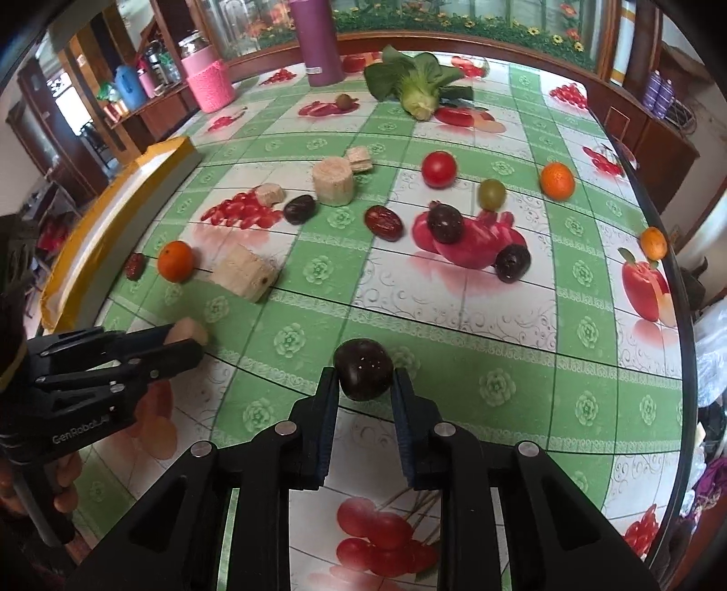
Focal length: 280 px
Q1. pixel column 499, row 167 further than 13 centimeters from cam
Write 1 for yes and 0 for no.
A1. 1

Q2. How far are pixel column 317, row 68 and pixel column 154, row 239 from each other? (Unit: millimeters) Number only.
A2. 365

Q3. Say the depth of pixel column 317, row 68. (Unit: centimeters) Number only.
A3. 33.4

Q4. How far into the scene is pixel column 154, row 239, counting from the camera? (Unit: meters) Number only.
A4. 0.237

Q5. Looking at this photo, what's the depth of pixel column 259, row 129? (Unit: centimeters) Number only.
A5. 30.9

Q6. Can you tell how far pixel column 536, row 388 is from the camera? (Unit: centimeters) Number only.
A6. 13.5

